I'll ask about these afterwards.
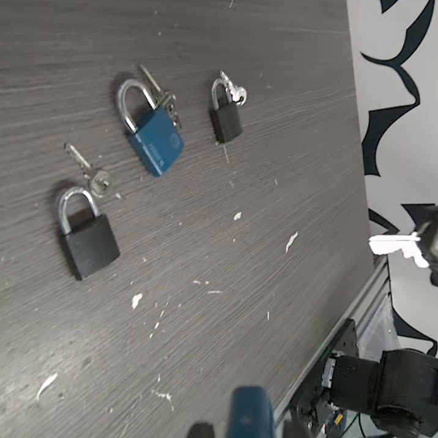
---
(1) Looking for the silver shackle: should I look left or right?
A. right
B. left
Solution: B.
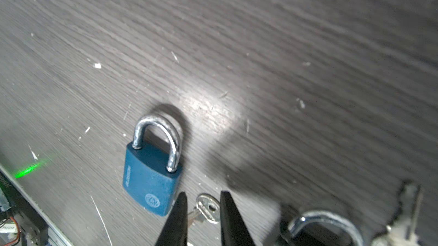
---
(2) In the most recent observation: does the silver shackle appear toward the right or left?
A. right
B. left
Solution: B.
